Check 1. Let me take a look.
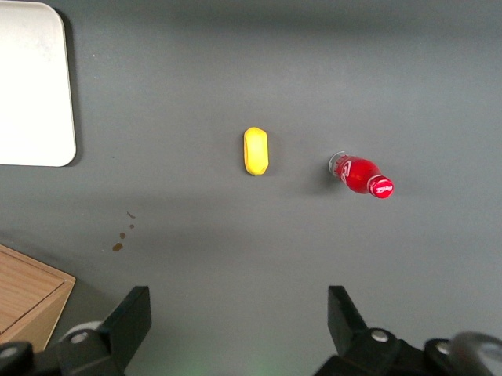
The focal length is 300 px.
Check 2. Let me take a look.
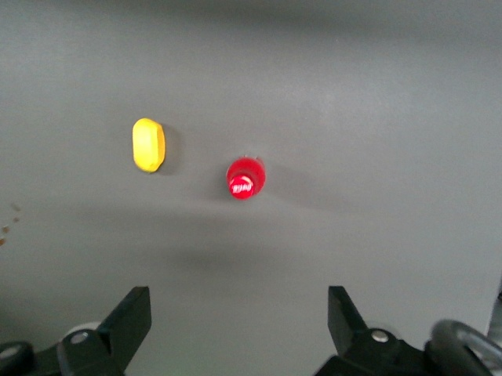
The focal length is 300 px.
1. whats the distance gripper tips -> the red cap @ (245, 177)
0.18 m
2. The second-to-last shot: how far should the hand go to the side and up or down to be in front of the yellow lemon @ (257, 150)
0.01 m right; 0.07 m up
